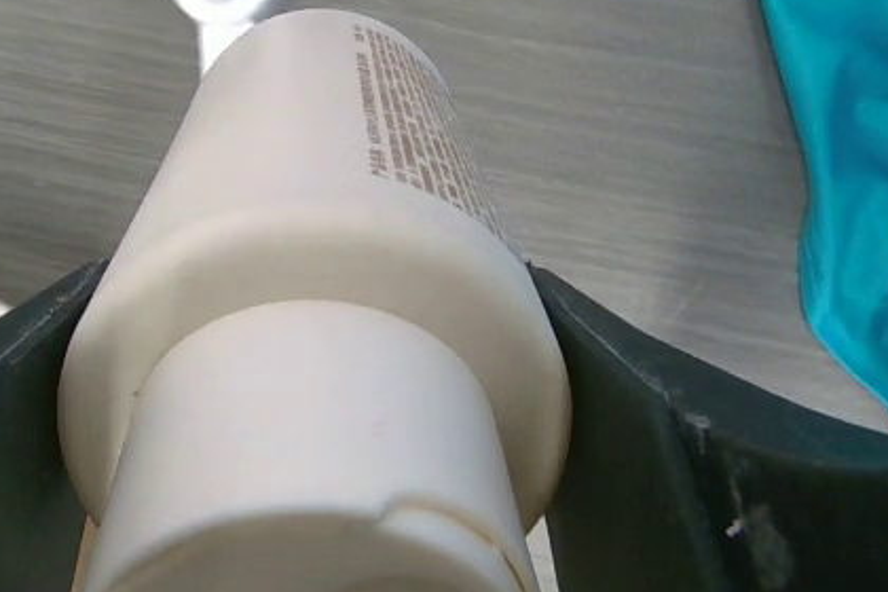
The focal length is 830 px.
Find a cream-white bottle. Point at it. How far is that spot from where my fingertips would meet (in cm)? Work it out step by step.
Where the fingertips would meet: pixel (314, 280), depth ≈ 14.9 cm
Cream-white bottle: pixel (318, 383), depth ≈ 8.4 cm
Ahead = object depth - fingertip depth = 8.4 - 14.9 = -6.5 cm
Right of the fingertips ≈ 0.1 cm
Down from the fingertips ≈ 0.3 cm
Distance = √(ahead² + right² + down²) = √((-6.5)² + 0.1² + 0.3²) = 6.5 cm
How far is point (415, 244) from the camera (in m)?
0.10
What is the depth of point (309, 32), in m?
0.18
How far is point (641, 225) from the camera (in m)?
0.41
